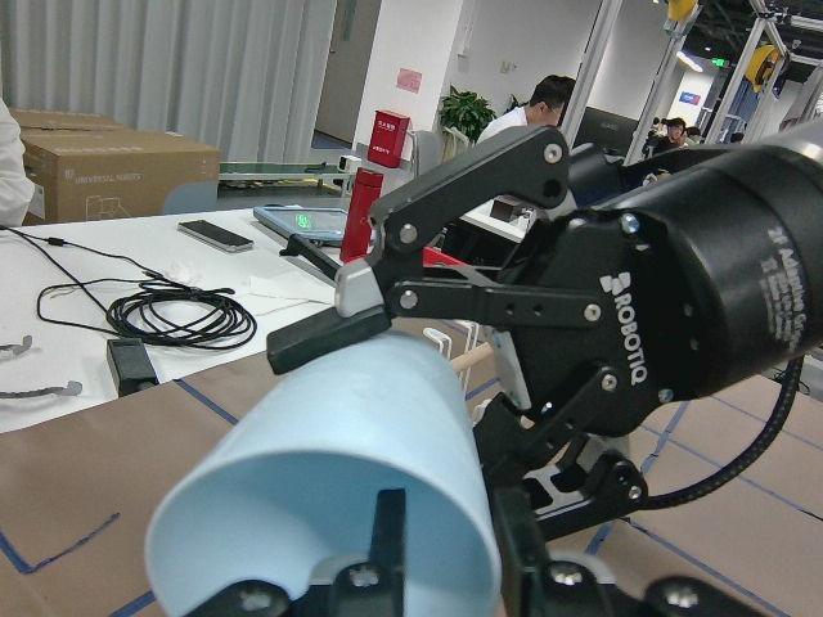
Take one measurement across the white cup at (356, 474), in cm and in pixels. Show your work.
Actual size ≈ 7.2 cm
Edges: (189, 474), (480, 474)
Size in the image = 480 - 189 = 291 px
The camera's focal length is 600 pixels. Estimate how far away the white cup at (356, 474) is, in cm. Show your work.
Distance from the camera = focal length × actual size / size in the image = 600 × 7.2 / 291 = 14.8 cm
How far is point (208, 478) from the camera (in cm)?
16.4
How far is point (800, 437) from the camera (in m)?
0.995
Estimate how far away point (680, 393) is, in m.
0.204
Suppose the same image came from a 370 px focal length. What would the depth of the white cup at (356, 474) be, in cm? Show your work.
Distance from the camera = focal length × actual size / size in the image = 370 × 7.2 / 291 = 9.2 cm
